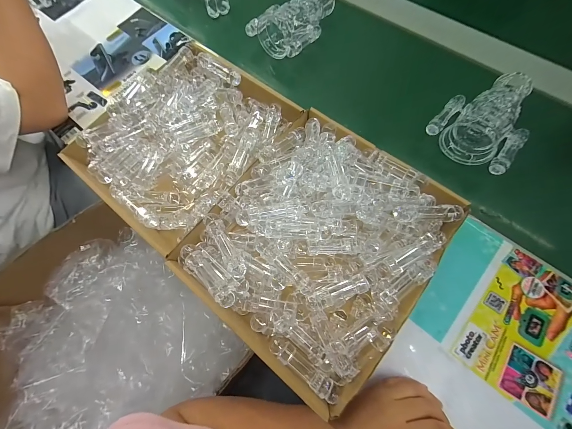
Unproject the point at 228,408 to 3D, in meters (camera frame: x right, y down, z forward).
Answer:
(-0.074, 0.248, 0.310)

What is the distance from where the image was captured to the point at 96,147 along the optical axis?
0.395 m

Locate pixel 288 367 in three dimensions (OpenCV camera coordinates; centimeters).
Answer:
(0.3, 18.3, 29.0)

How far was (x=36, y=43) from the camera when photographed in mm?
392

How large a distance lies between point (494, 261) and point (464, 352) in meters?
0.134

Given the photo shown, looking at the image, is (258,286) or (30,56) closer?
(258,286)

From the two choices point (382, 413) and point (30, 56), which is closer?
point (382, 413)

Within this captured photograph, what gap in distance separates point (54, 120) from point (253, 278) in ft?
1.557

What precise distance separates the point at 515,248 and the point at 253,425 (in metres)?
0.428

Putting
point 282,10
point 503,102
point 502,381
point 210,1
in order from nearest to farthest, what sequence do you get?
point 502,381 < point 503,102 < point 282,10 < point 210,1

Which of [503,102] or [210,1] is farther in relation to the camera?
[210,1]

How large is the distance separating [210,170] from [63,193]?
1.400 feet

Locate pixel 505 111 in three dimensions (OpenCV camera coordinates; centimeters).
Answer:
(33.4, -15.7, 36.9)

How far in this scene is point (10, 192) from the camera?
49.9 cm

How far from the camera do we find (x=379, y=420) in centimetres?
25.8

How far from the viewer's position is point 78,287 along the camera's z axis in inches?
19.00

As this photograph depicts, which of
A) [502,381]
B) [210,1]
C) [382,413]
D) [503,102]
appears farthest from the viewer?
[210,1]

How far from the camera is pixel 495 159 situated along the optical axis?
0.368 metres

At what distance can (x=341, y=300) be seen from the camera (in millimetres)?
335

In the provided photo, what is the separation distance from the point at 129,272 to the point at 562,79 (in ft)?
3.515

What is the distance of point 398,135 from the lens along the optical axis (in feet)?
1.917

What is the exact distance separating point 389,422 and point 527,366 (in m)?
0.207

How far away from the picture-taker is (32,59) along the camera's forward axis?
0.392m
